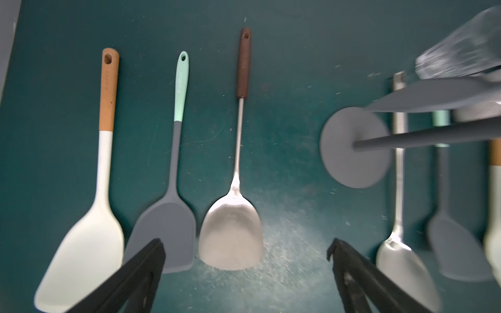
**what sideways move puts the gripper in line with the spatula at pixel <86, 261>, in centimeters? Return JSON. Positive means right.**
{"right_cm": -23.6}

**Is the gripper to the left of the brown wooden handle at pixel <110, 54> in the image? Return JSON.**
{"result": false}

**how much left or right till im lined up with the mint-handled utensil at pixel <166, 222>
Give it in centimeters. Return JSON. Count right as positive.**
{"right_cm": -12.6}

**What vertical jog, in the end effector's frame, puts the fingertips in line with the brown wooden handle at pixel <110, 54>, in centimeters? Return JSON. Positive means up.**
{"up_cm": 9.0}

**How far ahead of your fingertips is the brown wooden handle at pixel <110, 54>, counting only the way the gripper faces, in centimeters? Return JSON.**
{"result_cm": 25.0}

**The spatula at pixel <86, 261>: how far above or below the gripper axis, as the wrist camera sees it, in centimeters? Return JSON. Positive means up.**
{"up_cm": -16.3}

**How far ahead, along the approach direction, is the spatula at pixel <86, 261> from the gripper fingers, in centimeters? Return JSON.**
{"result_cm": 9.8}

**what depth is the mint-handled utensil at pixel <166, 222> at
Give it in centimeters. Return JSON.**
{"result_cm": 27.0}

